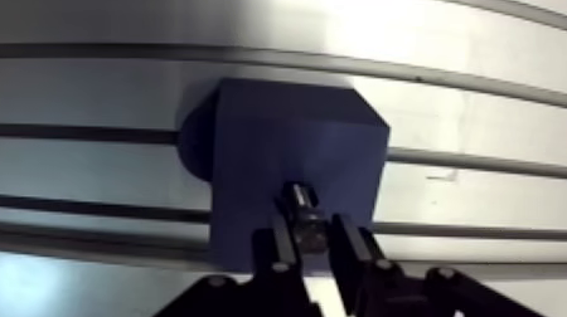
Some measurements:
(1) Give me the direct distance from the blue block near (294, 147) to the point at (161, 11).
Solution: 10.8 centimetres
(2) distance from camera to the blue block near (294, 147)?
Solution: 20.6 centimetres
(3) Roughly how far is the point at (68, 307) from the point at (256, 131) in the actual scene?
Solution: 20.1 centimetres
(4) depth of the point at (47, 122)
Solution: 25.9 centimetres
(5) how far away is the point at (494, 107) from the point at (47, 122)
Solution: 27.0 centimetres
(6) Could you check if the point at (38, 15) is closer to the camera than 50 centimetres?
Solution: yes
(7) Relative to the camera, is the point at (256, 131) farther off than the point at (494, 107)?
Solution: no
